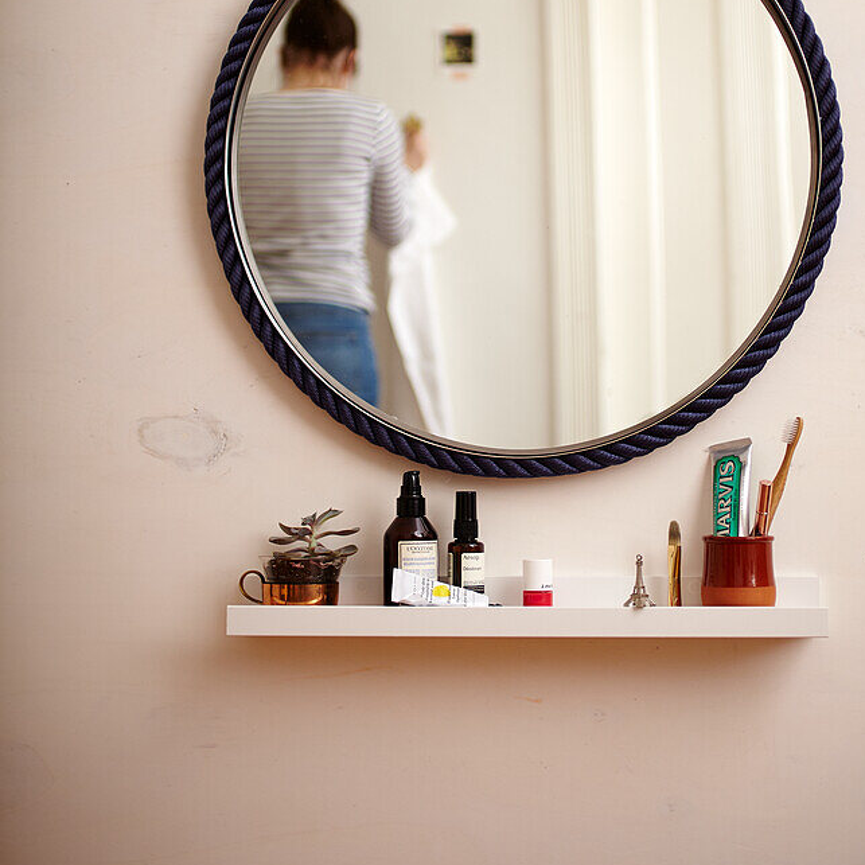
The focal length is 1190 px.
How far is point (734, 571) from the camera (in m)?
1.10
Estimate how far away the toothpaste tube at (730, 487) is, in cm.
112.7
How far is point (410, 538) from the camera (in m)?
1.12
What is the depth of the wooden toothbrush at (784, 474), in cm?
111.5
